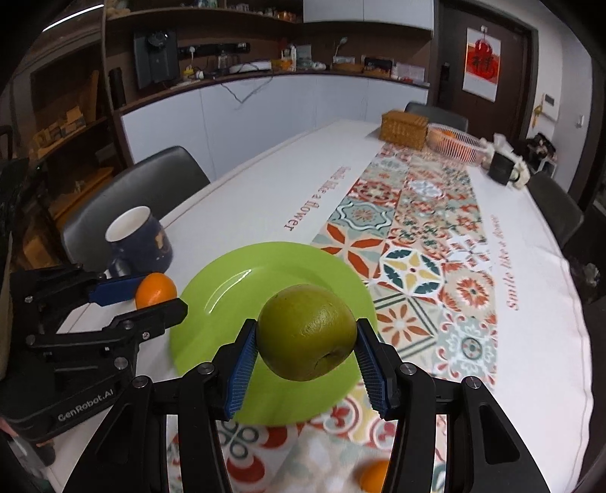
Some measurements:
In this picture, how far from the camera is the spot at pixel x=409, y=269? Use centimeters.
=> Its depth is about 30 centimeters.
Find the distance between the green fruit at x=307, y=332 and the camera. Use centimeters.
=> It's 9 centimeters away.
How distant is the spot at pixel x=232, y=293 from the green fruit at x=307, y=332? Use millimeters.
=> Looks like 197 millimeters.
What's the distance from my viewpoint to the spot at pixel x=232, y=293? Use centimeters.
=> 27 centimeters, roughly.
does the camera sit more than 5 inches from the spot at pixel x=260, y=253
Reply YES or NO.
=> YES.
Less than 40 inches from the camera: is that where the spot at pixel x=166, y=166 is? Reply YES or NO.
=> YES.
